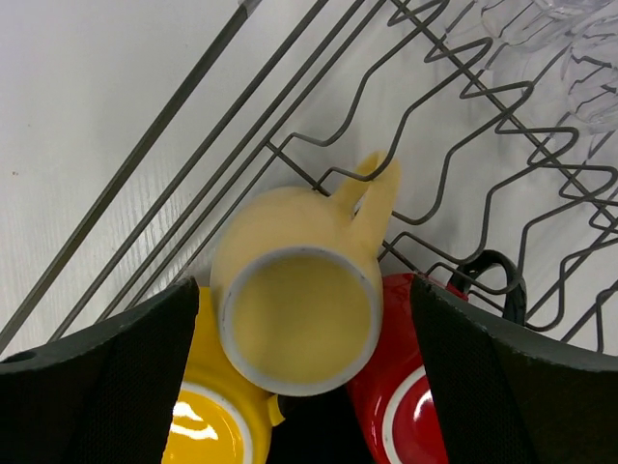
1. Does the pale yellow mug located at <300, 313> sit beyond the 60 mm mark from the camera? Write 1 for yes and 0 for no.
1
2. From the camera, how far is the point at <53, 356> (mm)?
The estimated depth of the point at <53, 356> from the camera is 76 mm.
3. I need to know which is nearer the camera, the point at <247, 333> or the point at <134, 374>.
Comparing the point at <247, 333> and the point at <134, 374>, the smaller distance from the camera belongs to the point at <134, 374>.
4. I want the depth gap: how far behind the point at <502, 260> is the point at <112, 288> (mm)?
Along the optical axis, the point at <112, 288> is offset behind the point at <502, 260> by 44 mm.
